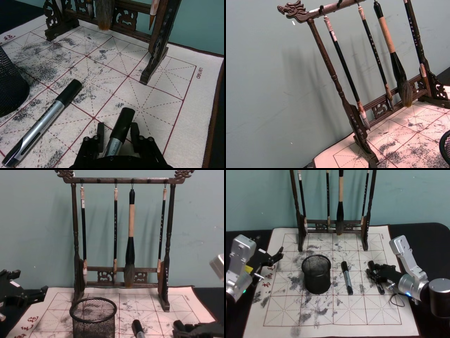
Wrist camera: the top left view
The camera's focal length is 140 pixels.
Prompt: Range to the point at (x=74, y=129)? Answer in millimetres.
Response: around 187 millimeters

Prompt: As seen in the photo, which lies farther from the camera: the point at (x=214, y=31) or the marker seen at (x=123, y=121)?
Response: the point at (x=214, y=31)

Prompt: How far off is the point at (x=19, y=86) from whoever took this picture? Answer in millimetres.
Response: around 209 millimeters

